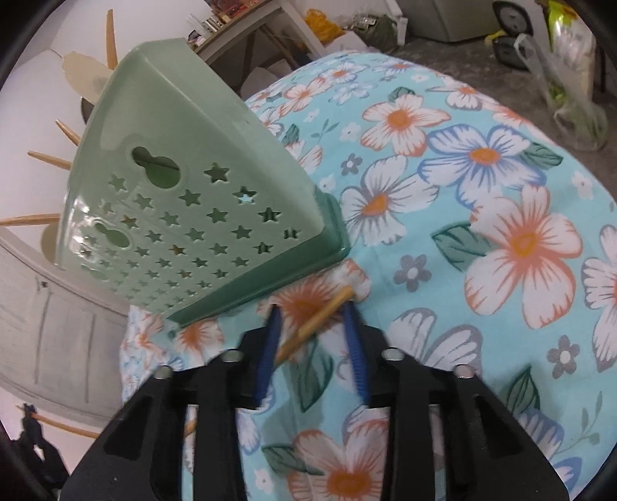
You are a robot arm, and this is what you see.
**Question:** Give an estimate of the distance between the point at (249, 337) and the point at (473, 280).
A: 97 mm
B: 339 mm
C: 182 mm
D: 634 mm
**Answer:** A

**Question:** Give an estimate of the distance between the point at (513, 264) and the point at (207, 271).
A: 161 mm
B: 78 mm
**Answer:** A

**Question:** Give an estimate of the distance between the point at (298, 431) and the point at (494, 247).
A: 64 mm
B: 130 mm
C: 32 mm
**Answer:** B

